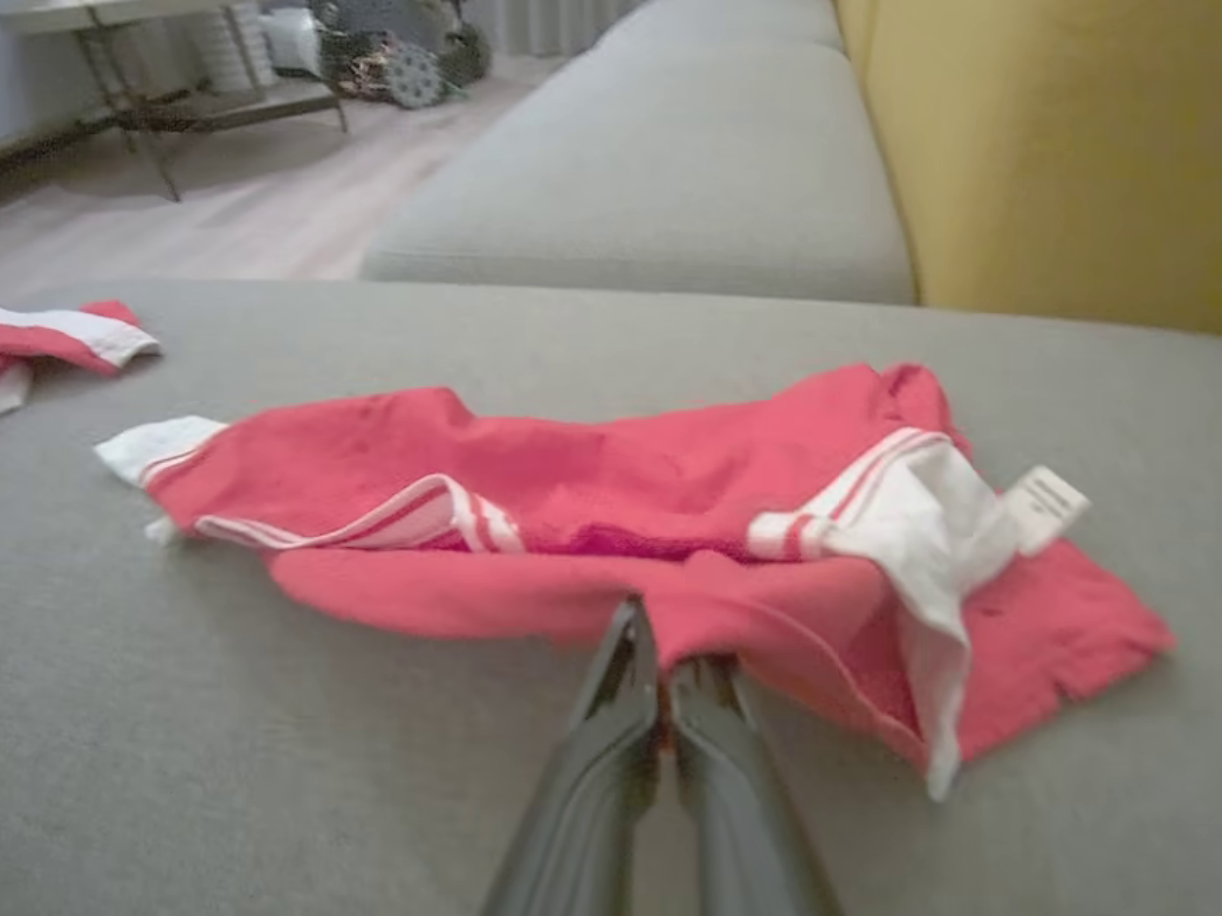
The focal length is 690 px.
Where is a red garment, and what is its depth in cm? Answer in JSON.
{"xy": [445, 522], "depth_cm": 23.9}
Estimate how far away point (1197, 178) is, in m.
0.48
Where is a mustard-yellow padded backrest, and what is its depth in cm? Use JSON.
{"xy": [1159, 151], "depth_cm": 47.3}
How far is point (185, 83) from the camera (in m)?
2.66
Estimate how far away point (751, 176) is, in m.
0.72
